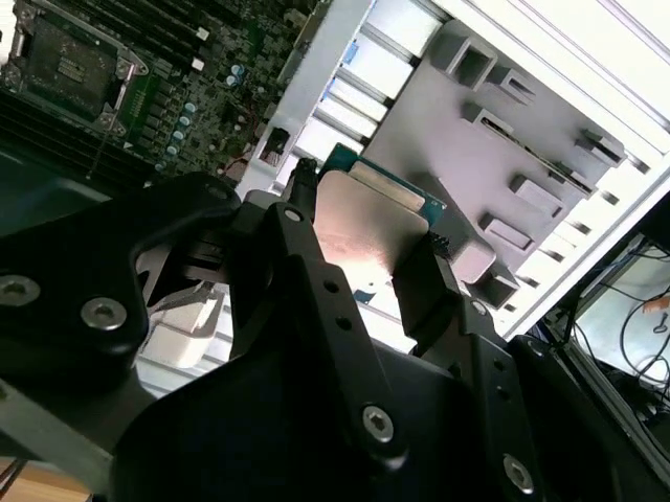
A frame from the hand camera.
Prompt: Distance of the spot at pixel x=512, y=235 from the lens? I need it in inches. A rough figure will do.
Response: 17 inches

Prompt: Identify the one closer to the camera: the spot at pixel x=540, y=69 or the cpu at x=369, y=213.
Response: The cpu at x=369, y=213

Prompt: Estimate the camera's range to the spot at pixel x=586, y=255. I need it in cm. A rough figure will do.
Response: 46 centimeters

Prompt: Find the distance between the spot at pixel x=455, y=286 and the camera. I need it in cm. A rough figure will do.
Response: 13 centimeters

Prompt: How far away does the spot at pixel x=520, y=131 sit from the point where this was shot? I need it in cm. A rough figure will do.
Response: 38 centimeters

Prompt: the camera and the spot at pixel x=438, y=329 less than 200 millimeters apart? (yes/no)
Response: Yes

